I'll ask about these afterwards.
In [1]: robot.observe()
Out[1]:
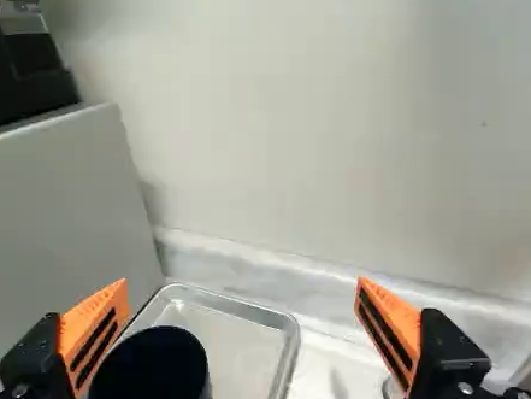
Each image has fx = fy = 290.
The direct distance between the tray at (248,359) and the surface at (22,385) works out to 33.3 cm.
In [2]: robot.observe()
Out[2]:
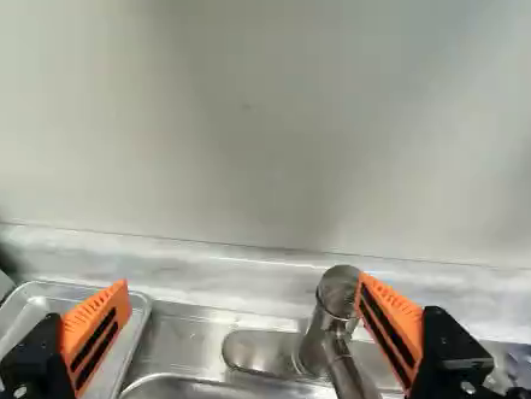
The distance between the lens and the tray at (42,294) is 43.0 cm.
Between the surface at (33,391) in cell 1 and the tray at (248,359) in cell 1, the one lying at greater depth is the tray at (248,359) in cell 1.
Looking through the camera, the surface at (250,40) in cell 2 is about 23.6 cm away.
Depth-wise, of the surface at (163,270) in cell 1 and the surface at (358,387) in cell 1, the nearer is the surface at (358,387) in cell 1.
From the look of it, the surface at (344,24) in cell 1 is 29.4 cm from the camera.
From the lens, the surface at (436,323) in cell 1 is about 12.3 cm away.
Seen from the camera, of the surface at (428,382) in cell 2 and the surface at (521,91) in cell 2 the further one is the surface at (521,91) in cell 2.
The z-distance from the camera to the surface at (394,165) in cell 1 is 33.9 cm.
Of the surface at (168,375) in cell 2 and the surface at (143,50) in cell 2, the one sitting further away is the surface at (168,375) in cell 2.
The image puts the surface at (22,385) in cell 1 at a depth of 9.0 cm.
